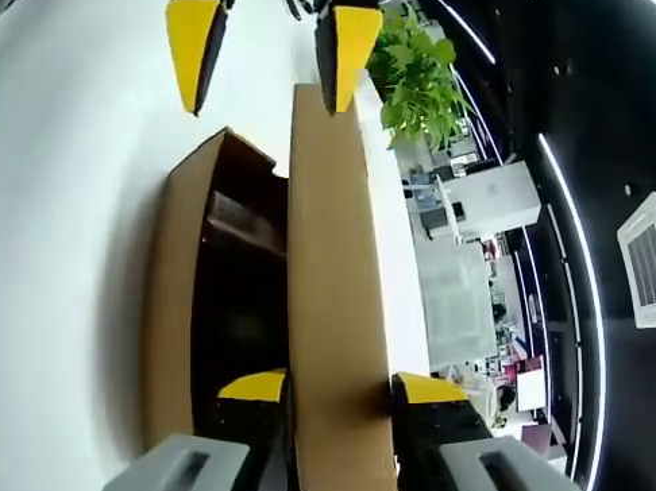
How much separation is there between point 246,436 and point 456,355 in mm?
1055

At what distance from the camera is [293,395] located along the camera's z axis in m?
0.101

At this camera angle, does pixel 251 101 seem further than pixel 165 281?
Yes

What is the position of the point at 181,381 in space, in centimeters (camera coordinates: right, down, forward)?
(-8.6, 8.0, 13.8)

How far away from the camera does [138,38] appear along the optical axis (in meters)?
0.219

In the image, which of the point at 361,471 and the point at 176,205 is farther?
the point at 176,205

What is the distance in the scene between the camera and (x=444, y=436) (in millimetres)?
60

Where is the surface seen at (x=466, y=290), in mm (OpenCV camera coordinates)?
(538, 175, 1006)

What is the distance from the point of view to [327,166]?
0.146 metres

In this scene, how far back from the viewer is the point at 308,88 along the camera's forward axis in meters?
0.174

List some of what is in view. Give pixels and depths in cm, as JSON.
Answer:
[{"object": "open shoe box", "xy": [182, 309], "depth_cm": 15.5}]

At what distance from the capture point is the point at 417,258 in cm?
110.7

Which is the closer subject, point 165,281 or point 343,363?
point 343,363

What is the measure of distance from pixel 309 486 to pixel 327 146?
0.167 m

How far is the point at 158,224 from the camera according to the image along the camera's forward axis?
0.231 metres

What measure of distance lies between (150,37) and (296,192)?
0.333 metres

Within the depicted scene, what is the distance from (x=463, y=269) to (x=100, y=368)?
1.140 m

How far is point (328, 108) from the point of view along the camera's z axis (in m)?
0.114
